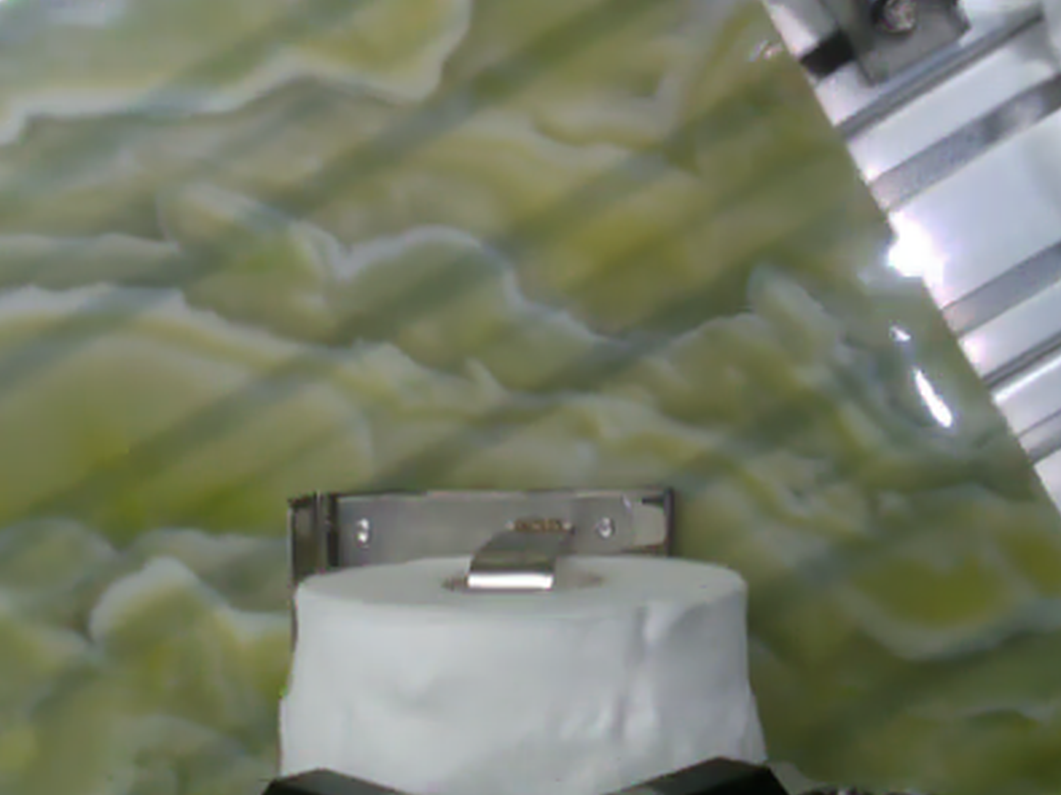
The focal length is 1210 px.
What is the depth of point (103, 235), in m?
0.326
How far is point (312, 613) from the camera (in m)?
0.239
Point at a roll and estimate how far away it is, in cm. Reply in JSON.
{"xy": [509, 702], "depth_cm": 21.5}
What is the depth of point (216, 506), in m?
0.328
